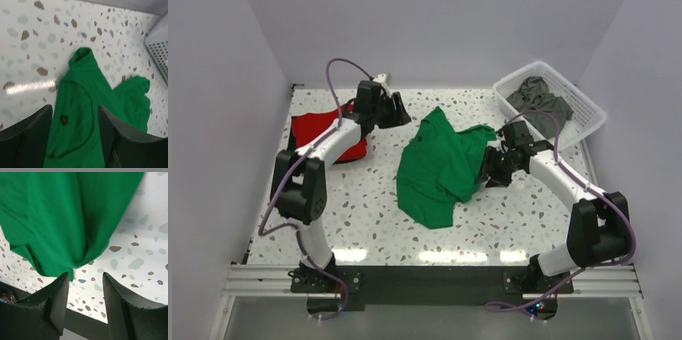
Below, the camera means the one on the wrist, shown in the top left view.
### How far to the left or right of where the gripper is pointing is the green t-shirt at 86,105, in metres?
Right: 0.019 metres.

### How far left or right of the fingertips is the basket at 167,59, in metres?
Right: 0.258 metres.

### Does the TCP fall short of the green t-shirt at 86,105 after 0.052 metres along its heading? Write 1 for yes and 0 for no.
1

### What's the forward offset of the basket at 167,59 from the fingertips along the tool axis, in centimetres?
23.4 centimetres.

